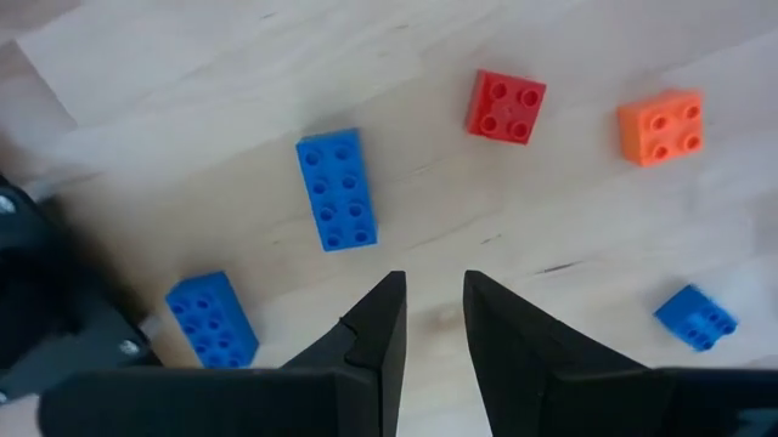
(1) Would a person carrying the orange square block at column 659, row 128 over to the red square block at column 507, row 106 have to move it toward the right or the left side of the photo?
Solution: left
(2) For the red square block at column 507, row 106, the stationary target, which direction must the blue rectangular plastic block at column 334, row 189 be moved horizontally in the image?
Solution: right
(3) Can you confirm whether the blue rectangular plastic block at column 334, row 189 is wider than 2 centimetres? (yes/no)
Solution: yes
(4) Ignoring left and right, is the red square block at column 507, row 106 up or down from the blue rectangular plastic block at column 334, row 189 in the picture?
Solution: up
